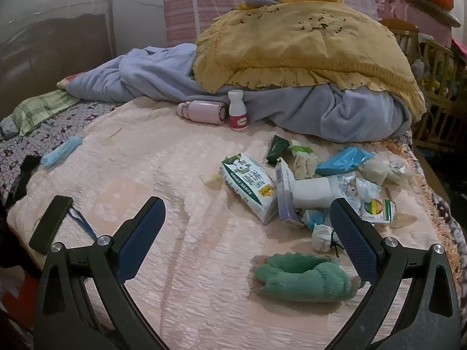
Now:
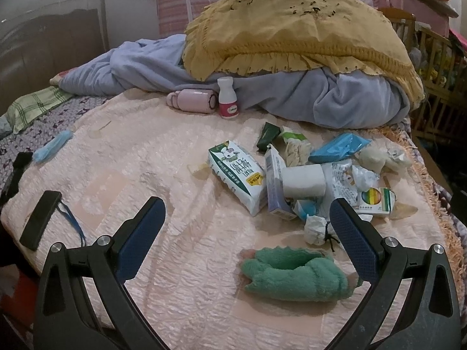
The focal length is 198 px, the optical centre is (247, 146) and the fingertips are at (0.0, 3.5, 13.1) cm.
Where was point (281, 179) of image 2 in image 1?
[291, 190]
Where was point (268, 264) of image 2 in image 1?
[279, 268]
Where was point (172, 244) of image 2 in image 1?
[190, 251]
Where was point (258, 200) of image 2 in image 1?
[269, 210]
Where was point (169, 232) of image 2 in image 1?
[186, 240]
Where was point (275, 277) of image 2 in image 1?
[286, 281]
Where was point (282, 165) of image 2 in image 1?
[291, 177]
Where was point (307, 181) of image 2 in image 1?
[315, 193]
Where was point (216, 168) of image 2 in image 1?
[229, 179]
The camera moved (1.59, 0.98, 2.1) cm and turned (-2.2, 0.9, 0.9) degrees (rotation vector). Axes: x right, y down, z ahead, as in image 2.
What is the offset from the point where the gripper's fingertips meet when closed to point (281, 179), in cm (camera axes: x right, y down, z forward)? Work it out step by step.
In image 1: (291, 190)
Lens distortion: small
With the camera's turn undone = (291, 190) rotated by (2.2, -0.9, -0.9) degrees = (288, 181)
Shift in x = 288 − 281 = 7 px, too small to triangulate
Depth by eye ≈ 29.2 cm
Right of the camera ≈ 5.1 cm
Down from the camera ≈ 5.0 cm
Offset = (right, down, depth) − fingertips = (5.1, 5.0, 29.2) − (0.0, 3.5, 13.1) = (5.1, 1.5, 16.1) cm
Would the fingertips close on that exact spot? no
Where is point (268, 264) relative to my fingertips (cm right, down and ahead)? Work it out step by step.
In image 1: (279, 268)
Lens distortion: too large to triangulate
Depth by eye ≈ 19.6 cm
Right of the camera ≈ 2.3 cm
Down from the camera ≈ 13.5 cm
Offset = (right, down, depth) − fingertips = (2.3, 13.5, 19.6) − (0.0, 3.5, 13.1) = (2.3, 10.0, 6.5) cm
Would the fingertips close on that exact spot? no
